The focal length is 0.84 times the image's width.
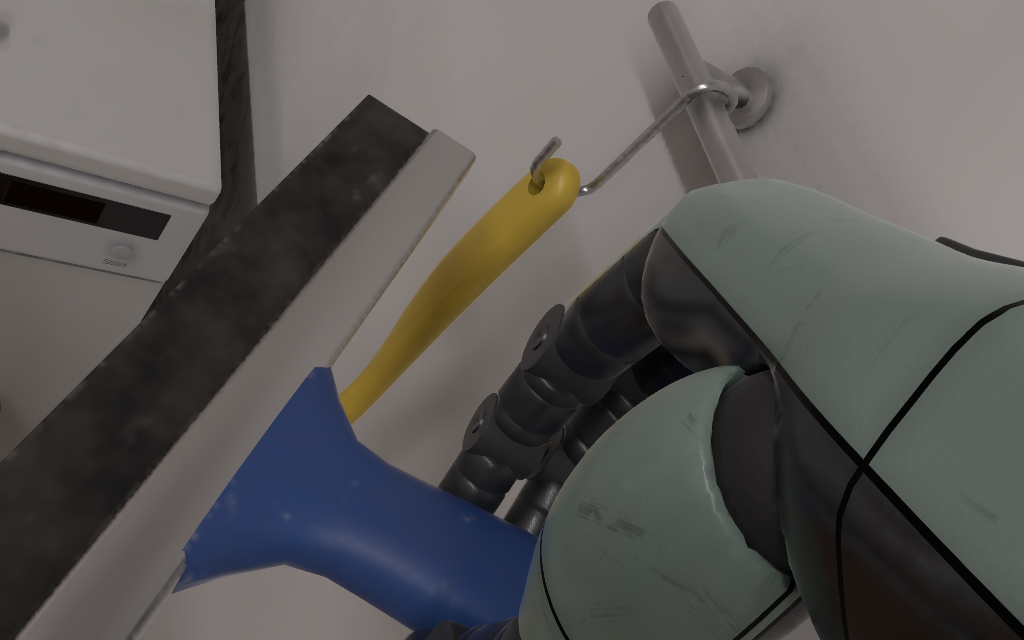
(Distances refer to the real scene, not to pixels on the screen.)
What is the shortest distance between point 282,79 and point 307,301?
0.608 metres

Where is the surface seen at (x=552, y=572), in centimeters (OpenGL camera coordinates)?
(0.5, -3.0, -10.2)

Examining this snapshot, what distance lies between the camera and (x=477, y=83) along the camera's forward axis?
1.611 ft

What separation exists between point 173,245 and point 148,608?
0.569m

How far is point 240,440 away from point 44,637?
0.158ft

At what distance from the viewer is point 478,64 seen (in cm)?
49.4

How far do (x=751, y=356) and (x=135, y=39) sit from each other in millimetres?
686

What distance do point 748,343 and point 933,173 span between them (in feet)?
0.673

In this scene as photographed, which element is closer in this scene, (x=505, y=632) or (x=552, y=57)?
(x=505, y=632)

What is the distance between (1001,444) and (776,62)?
28.9 cm

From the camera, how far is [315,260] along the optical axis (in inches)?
8.39

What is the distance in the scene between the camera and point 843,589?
70mm

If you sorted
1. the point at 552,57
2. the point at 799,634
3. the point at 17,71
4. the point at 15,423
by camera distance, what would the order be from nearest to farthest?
1. the point at 799,634
2. the point at 552,57
3. the point at 17,71
4. the point at 15,423

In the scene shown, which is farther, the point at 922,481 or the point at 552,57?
the point at 552,57

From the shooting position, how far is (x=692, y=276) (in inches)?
4.54

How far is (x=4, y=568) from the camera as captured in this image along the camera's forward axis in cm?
14.4

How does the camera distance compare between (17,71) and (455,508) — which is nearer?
(455,508)

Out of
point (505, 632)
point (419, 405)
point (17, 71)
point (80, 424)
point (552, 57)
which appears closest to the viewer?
point (505, 632)

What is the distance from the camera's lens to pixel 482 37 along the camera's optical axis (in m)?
0.496

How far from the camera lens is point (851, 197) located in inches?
11.31

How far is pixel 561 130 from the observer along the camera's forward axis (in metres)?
0.420

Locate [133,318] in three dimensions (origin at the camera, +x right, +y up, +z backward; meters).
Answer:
(-0.326, 0.001, -0.741)

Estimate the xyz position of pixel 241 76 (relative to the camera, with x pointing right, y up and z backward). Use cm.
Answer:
(-26.6, 24.0, -84.7)
